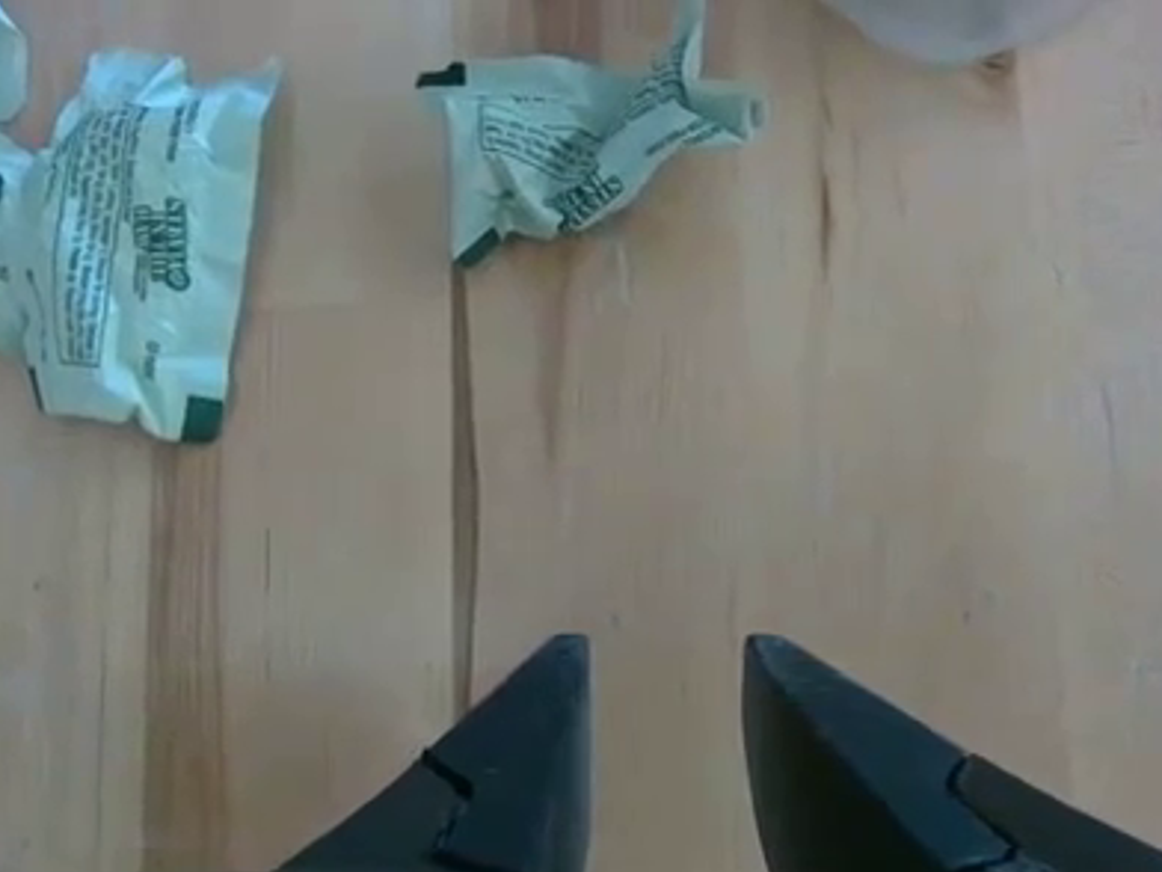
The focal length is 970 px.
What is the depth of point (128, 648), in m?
0.14
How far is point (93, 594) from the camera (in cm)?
13.6
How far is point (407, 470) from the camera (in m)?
0.14
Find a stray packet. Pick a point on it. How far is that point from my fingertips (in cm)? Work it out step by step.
Where the fingertips would meet: at (687, 691), depth ≈ 10.9 cm
Stray packet: at (564, 129), depth ≈ 13.6 cm
Forward = object depth − fingertip depth = 13.6 − 10.9 = 2.7 cm
Right of the fingertips ≈ -1.5 cm
Down from the fingertips ≈ -7.4 cm
Distance = √(forward² + right² + down²) = √(2.7² + (-1.5)² + (-7.4)²) = 8.0 cm
